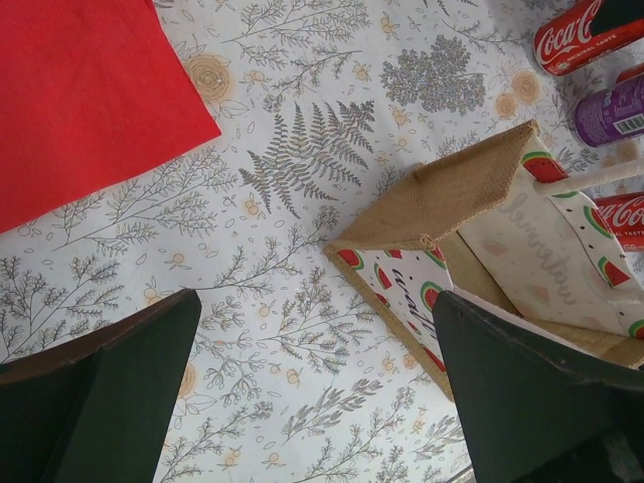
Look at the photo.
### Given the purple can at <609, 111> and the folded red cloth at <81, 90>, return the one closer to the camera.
the folded red cloth

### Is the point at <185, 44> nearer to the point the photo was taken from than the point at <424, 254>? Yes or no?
no

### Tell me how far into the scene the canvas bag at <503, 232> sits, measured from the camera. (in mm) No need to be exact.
379 millimetres

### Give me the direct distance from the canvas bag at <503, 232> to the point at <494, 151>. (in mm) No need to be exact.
112 millimetres

